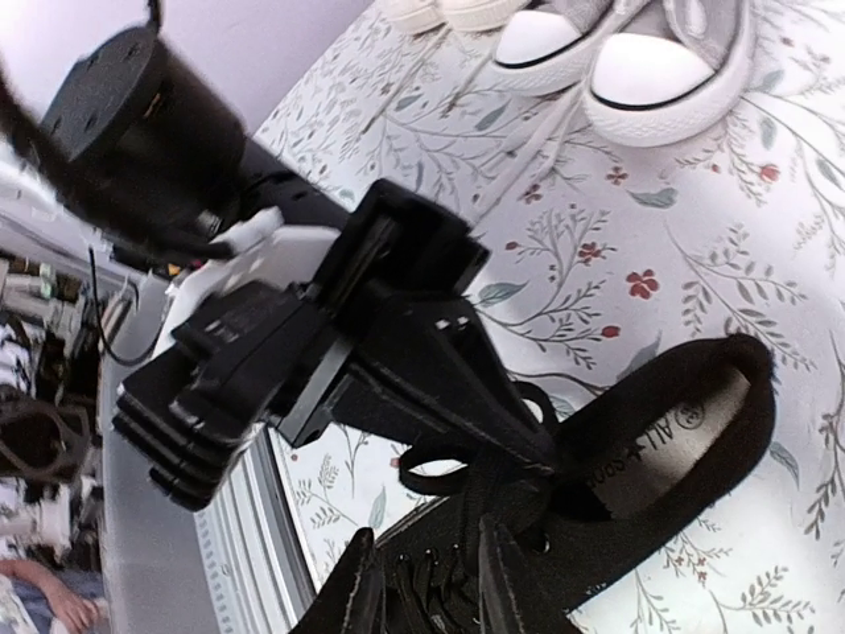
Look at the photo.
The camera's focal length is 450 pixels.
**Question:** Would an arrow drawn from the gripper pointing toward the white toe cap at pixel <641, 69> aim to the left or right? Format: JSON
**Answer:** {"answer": "right"}

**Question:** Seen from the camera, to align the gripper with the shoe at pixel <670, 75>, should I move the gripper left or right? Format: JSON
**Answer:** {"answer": "right"}

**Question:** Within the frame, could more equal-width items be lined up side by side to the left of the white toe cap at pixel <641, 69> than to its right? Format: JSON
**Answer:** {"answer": "yes"}

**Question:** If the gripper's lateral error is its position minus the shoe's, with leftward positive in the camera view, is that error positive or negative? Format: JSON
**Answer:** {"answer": "positive"}

